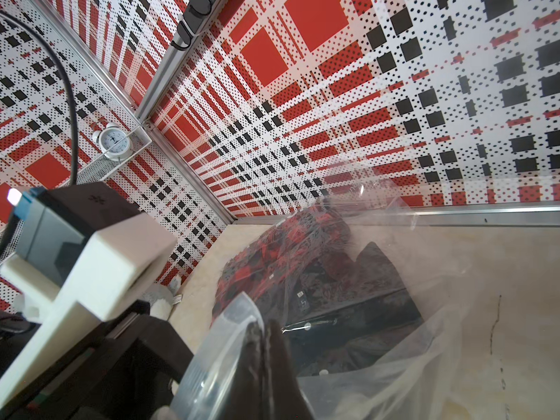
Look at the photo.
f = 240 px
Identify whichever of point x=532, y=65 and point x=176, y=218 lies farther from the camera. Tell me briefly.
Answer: I'd go with point x=176, y=218.
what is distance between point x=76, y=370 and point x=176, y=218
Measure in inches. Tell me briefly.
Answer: Looks like 29.9 inches.
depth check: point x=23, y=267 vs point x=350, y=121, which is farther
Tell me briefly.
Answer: Point x=350, y=121 is deeper.
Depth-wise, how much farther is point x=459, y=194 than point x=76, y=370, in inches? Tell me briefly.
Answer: By about 12.1 inches.
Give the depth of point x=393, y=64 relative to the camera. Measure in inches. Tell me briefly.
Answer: Around 12.9 inches.
